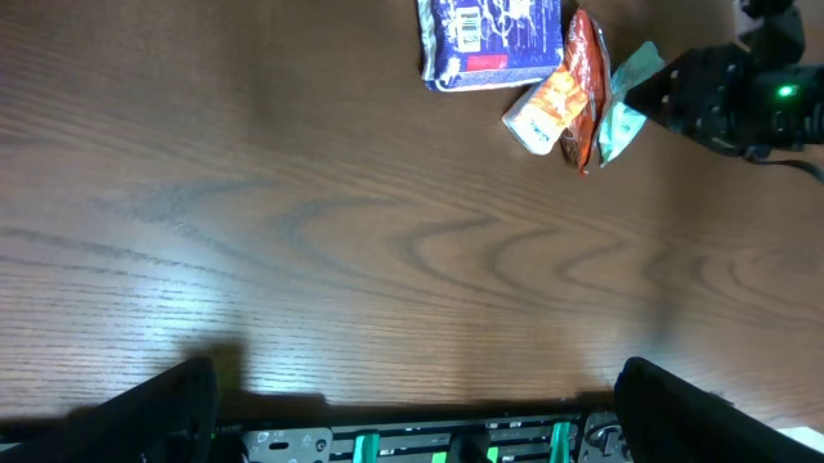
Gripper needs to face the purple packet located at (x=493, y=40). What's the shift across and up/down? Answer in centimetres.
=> 6.6 centimeters to the right / 6.3 centimeters up
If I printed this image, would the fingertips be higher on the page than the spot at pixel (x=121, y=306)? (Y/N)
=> N
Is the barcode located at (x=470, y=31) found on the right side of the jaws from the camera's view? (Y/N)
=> Y
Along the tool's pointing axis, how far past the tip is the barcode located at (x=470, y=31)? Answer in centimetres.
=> approx. 30.5 centimeters
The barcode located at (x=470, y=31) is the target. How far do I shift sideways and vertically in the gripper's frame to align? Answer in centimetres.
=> 4.6 centimeters to the right / 7.0 centimeters up
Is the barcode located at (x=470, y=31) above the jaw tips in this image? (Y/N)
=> Y
